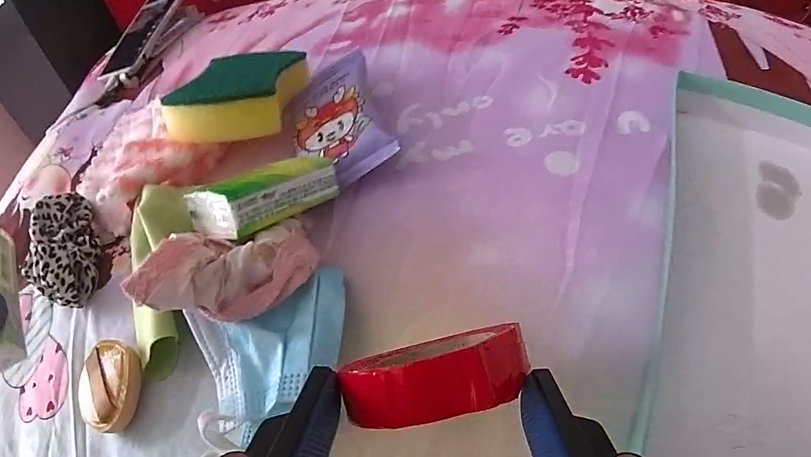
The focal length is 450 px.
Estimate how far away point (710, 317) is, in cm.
16.6
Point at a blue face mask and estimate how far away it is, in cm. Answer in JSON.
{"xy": [260, 362], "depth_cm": 16.5}
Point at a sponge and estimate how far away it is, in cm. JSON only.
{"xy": [235, 100], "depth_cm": 22.1}
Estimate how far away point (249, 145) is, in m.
0.275
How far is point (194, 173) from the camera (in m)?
0.246
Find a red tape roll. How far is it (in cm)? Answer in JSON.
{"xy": [468, 372], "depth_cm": 10.3}
